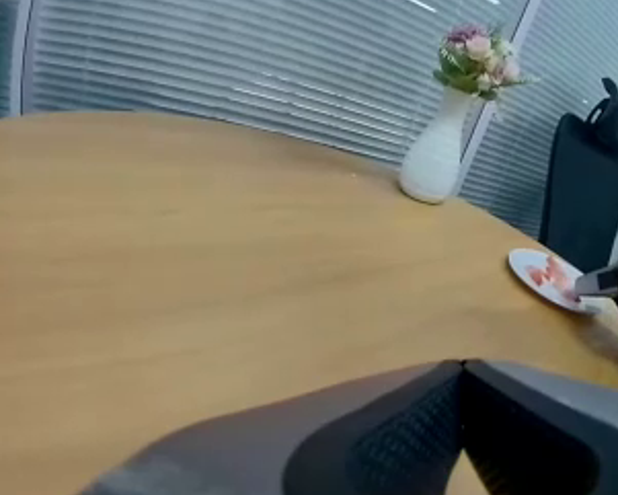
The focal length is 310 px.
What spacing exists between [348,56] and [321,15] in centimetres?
9.9

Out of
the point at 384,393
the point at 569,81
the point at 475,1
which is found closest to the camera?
the point at 384,393

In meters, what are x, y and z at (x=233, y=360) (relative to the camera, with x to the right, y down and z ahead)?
(-0.048, 0.068, 0.200)

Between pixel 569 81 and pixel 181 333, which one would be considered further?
pixel 569 81

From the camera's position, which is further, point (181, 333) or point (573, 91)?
point (573, 91)

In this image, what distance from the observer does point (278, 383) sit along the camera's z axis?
0.628 ft

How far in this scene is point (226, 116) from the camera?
25.45 inches

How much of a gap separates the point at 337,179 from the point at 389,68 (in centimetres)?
31.0

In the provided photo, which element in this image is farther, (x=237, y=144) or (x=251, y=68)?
(x=251, y=68)

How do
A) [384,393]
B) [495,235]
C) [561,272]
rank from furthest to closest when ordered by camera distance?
[495,235], [561,272], [384,393]

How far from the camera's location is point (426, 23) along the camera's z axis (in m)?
0.530

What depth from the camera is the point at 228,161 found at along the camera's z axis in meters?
0.454

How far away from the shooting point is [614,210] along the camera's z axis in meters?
0.613

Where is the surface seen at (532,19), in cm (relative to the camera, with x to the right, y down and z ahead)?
(48.5, -55.8, 48.2)

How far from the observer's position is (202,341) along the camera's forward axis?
0.680ft

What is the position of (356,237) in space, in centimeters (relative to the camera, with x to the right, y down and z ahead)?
(5.1, -1.1, 35.1)

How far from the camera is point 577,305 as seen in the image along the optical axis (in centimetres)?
28.2

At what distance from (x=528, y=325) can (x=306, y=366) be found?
0.221m

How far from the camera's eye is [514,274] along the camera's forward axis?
13.36 inches

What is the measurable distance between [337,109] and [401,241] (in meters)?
0.404

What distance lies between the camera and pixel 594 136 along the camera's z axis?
0.513 metres

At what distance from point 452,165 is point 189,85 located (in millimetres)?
539

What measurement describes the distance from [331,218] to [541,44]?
71.2cm
